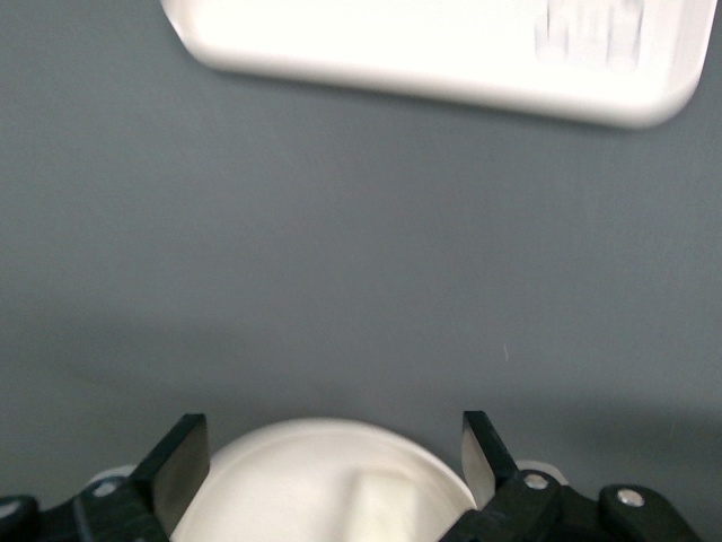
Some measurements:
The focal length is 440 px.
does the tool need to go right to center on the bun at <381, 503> Yes.
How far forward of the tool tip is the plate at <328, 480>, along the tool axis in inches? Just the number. 3.8
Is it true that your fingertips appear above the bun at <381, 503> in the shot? Yes.
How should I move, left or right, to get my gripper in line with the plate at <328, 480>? left
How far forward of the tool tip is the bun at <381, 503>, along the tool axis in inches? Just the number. 3.6
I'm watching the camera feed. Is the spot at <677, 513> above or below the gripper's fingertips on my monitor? Below.
